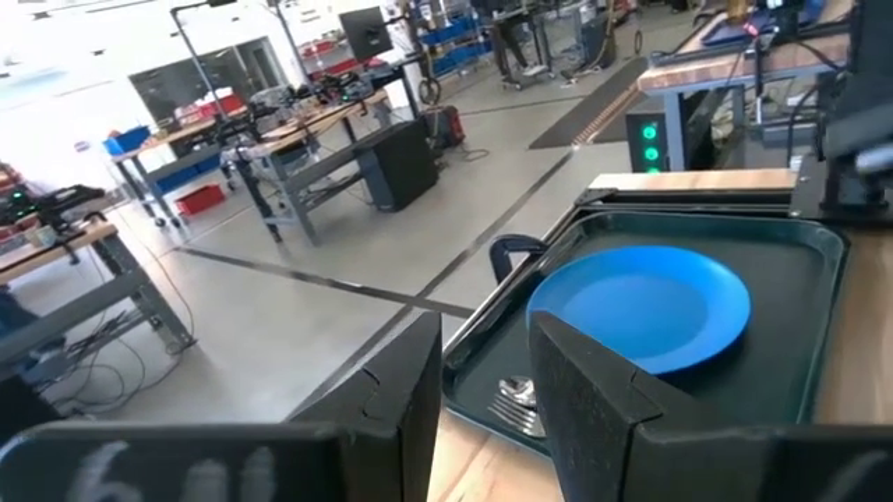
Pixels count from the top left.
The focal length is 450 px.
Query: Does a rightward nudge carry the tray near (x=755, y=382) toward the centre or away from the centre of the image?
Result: away from the centre
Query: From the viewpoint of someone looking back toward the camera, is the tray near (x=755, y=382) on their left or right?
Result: left
